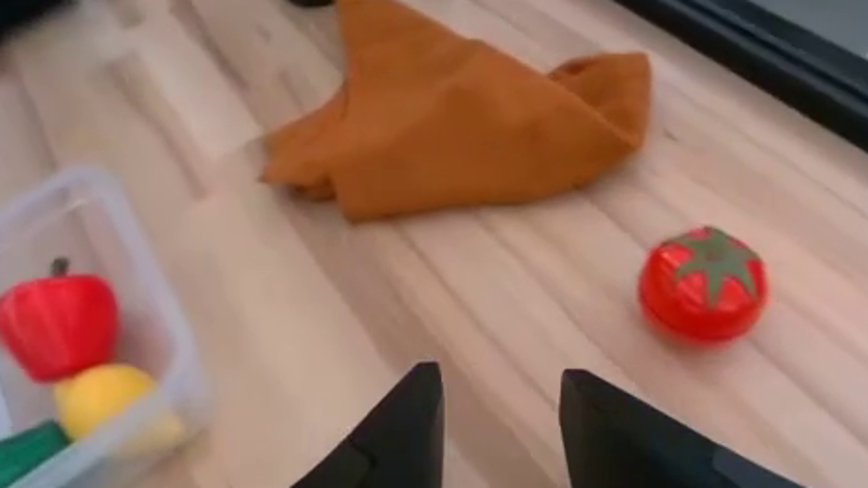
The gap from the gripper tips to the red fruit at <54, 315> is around 28.6 cm.
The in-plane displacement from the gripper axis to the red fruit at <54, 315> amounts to 20.7 cm to the left and 6.3 cm down.
